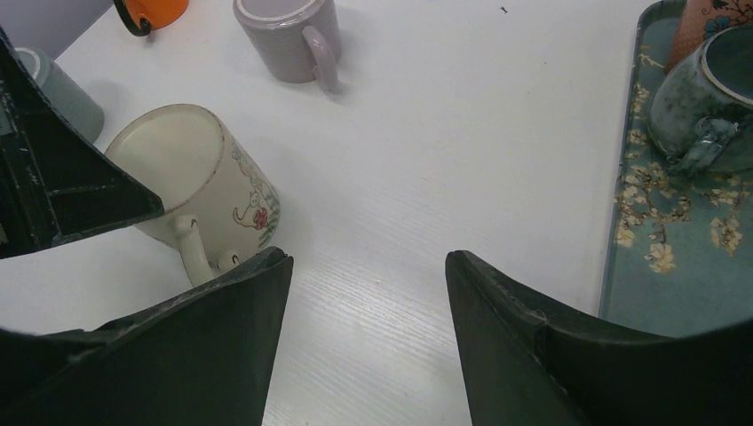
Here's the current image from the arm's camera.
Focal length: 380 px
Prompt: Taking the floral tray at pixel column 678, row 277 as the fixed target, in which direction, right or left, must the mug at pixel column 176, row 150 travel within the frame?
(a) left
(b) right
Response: (b) right

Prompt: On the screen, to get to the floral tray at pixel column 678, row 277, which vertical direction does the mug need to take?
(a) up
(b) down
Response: (b) down

